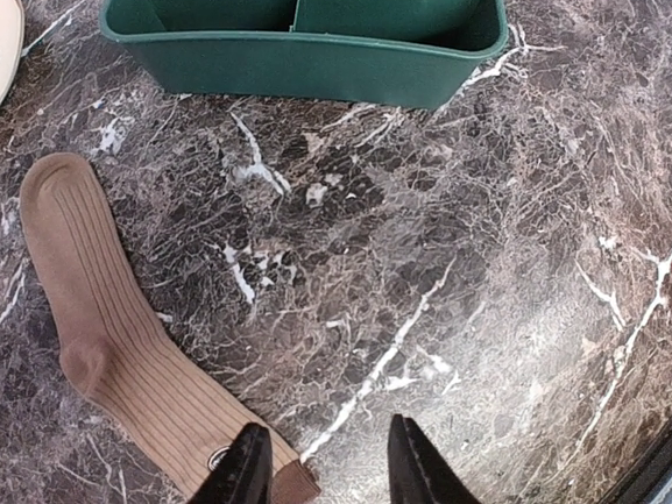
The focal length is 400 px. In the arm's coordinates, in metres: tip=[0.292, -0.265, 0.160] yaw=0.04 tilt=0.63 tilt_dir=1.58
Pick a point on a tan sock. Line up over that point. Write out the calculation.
Tan sock: at (119, 359)
Going straight down, the gripper lands at: (322, 363)
Gap right in the picture ~ -0.136 m
Gap up in the picture ~ -0.003 m
Picture right, in the arm's axes = (cos(yaw), sin(yaw)) = (cos(0.04), sin(0.04)) = (0.999, 0.040)
Picture up, in the arm's axes = (-sin(yaw), cos(yaw)) = (-0.040, 0.999)
Move = gap right * picture right + gap up * picture up = -0.136 * (0.999, 0.040) + (-0.003) * (-0.040, 0.999) = (-0.136, -0.008) m
Goal = tip + move = (0.292, -0.265) + (-0.136, -0.008) = (0.156, -0.273) m
Length of the move = sqrt((-0.136)**2 + (-0.008)**2) = 0.136 m
Lined up before the move (within 0.02 m)? 0.136 >= 0.02, so no
